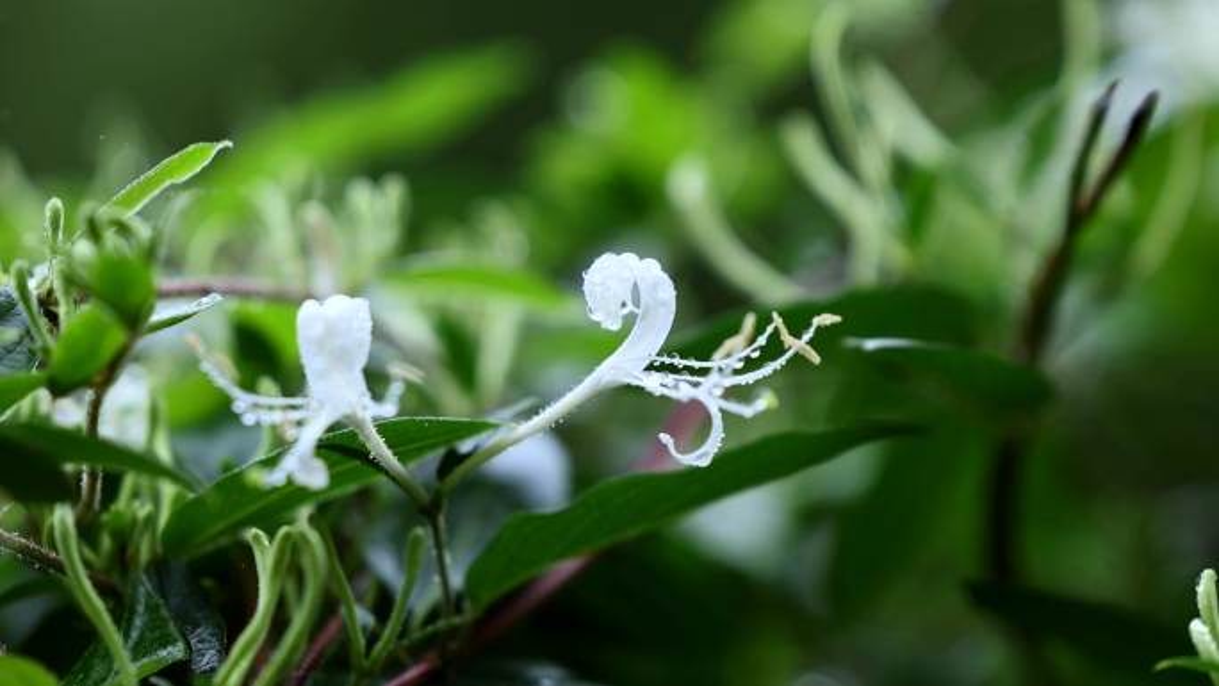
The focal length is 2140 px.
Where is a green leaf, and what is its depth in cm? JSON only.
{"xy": [647, 506], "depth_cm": 22.7}
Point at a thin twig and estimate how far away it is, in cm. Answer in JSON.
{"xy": [1045, 319], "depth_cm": 28.1}
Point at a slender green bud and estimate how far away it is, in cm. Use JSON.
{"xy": [31, 307], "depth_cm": 19.4}
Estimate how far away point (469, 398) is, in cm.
29.7
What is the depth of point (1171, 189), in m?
0.303
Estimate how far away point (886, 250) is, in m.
0.306
